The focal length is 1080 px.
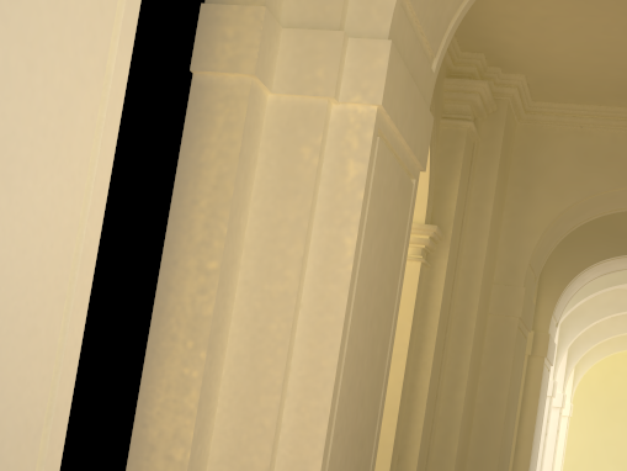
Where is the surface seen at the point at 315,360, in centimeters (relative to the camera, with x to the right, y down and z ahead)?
(2, 78, 670)

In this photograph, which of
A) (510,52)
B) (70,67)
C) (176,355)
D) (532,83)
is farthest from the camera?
(532,83)

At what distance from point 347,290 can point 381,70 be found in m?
1.40

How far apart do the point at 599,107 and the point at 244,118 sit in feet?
30.8

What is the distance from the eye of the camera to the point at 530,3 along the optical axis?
12.3 meters

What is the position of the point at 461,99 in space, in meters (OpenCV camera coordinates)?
(1.88, -1.70, 13.89)

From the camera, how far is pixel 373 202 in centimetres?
711

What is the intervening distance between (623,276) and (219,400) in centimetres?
1898

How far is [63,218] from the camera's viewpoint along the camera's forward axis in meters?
3.56

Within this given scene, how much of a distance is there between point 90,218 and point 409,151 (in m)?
4.38

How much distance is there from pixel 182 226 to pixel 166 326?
2.04 feet

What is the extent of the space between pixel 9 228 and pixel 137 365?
334 centimetres

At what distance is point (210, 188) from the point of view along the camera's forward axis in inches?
265

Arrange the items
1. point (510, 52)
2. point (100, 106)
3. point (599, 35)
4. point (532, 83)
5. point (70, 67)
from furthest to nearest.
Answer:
point (532, 83), point (510, 52), point (599, 35), point (100, 106), point (70, 67)

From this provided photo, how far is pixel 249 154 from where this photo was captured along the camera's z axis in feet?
22.6

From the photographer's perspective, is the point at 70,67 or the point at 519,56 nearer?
the point at 70,67

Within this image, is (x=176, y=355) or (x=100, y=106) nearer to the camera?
(x=100, y=106)

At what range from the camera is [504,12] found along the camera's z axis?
12.7 metres

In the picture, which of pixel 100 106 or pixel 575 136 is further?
pixel 575 136

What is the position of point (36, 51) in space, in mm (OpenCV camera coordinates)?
(-821, -538, 3361)

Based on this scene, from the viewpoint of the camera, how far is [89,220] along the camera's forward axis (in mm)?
3715

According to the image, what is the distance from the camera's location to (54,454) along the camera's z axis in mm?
3601

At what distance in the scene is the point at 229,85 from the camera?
6.85 meters
